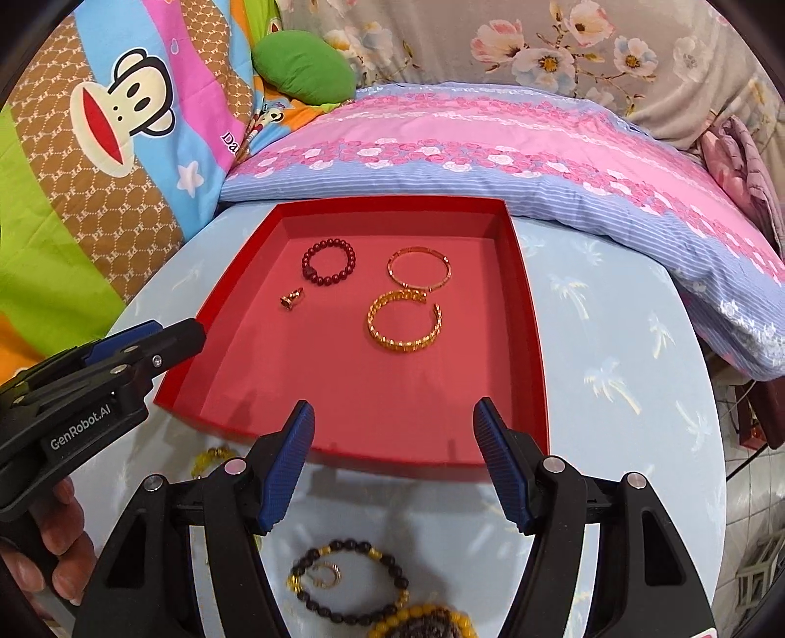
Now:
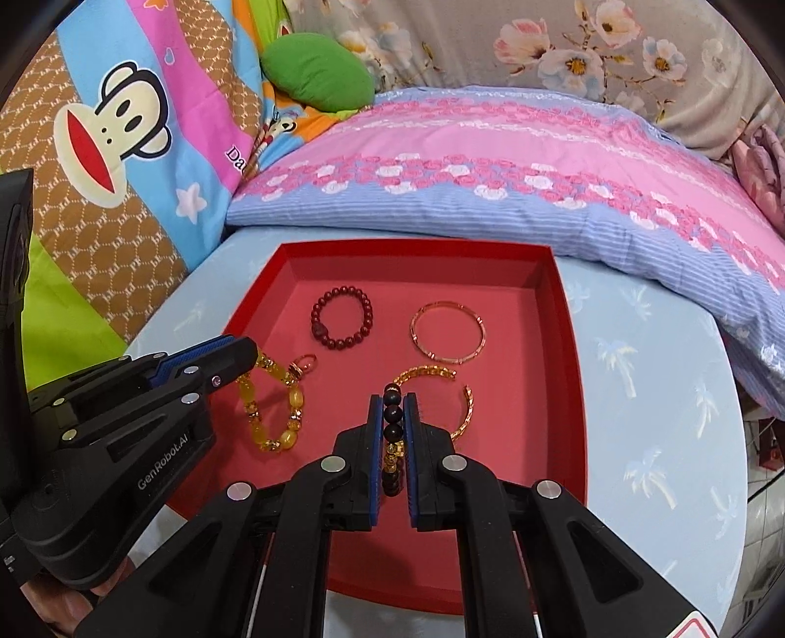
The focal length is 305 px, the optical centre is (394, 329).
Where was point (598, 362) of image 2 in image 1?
[551, 292]
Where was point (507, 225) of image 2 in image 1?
[470, 190]
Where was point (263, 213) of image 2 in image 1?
[256, 188]
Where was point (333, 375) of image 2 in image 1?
[322, 304]
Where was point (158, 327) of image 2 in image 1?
[155, 288]
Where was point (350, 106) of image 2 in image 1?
[333, 99]
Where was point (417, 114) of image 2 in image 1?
[395, 107]
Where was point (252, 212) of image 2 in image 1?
[246, 187]
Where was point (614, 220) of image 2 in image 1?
[566, 185]
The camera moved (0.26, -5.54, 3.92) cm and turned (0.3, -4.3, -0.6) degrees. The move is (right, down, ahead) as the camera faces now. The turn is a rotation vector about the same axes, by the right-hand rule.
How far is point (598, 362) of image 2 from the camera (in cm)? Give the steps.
In image 1: (551, 292)
Lens distortion: too large to triangulate
Depth by eye ≈ 19.2 cm
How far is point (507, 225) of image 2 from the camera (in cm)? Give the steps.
In image 1: (470, 190)
Lens distortion: too large to triangulate
Depth by eye ≈ 26.7 cm
